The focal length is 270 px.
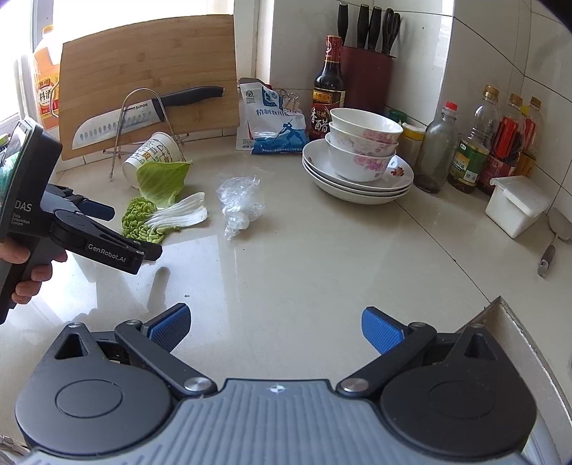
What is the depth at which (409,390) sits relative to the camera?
48 millimetres

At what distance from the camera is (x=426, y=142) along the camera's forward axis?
1.304 ft

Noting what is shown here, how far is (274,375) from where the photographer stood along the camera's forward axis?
0.196m

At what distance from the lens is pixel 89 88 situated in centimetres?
33.1

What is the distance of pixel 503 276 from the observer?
28.5cm

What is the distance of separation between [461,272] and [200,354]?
1.063 feet

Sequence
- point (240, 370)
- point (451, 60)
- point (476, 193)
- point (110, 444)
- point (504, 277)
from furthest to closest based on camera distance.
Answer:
point (476, 193) > point (451, 60) > point (504, 277) > point (240, 370) > point (110, 444)

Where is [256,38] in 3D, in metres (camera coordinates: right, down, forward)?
(-0.050, -0.504, 0.500)

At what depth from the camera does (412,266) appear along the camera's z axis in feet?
0.964

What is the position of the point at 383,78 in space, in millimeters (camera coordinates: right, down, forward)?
(229, -363, 460)

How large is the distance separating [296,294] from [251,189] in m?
0.140

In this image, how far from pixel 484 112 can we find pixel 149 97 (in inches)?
25.02

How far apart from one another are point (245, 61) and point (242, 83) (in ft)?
0.487

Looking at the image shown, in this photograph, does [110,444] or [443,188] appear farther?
[443,188]

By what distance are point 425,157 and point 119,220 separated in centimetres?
51.3

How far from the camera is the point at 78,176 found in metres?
0.423

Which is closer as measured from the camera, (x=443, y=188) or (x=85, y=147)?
(x=85, y=147)

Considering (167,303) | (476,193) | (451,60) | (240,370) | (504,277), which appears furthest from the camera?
(476,193)

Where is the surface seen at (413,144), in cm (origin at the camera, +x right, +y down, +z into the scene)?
(26.0, -19.3, 43.4)

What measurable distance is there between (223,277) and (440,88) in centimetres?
50.3

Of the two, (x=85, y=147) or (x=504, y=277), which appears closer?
(x=504, y=277)

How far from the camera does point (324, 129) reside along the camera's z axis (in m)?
0.510

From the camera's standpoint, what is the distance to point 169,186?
362 mm
